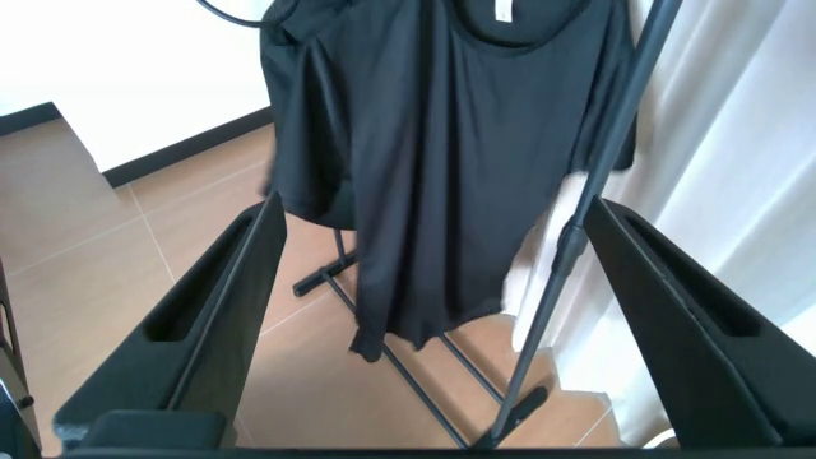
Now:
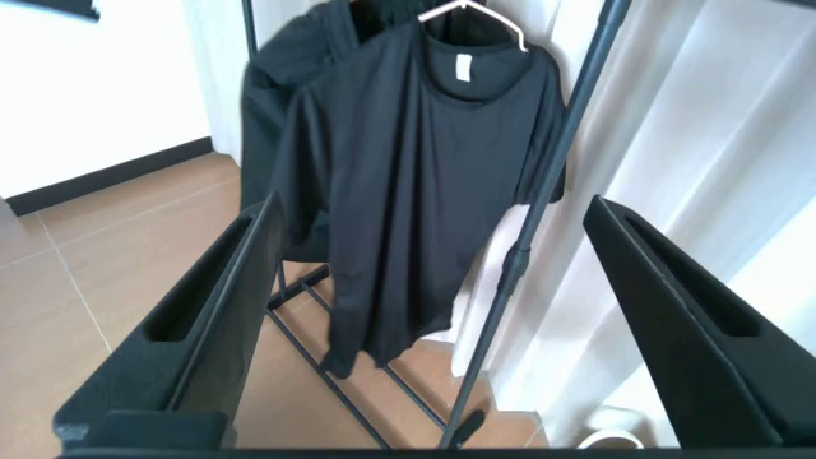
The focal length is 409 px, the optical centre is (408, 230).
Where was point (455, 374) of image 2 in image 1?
[515, 349]
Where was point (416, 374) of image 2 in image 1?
[476, 345]
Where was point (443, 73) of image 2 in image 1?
[478, 13]
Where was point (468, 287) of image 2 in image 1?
[528, 260]
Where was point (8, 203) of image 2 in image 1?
[104, 176]
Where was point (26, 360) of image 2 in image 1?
[122, 316]
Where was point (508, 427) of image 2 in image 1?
[573, 407]
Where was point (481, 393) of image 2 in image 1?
[544, 370]
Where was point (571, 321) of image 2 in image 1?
hidden
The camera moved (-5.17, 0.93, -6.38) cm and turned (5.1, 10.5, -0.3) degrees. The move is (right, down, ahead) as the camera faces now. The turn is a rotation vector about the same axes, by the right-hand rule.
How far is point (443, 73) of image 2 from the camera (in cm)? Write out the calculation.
In image 1: (478, 13)
Lens distortion: small
Without the rotation = (478, 13) rotated by (-5.1, -10.5, 0.3) degrees = (402, 61)
Disparity in x = 402 - 443 = -41 px
Pixels from centre = 402 - 408 = -6 px
Depth = (focal length × move right - pixels from centre × move ahead) / disparity = (409 × (-5.17) - (-6) × (-6.38)) / (-41) = (-2114.53 - 38.28) / (-41) = -2152.81 / (-41) = 52.5 cm
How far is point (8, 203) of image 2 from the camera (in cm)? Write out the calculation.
In image 1: (104, 176)
Lens distortion: too large to triangulate
Estimated depth ≈ 156.5 cm
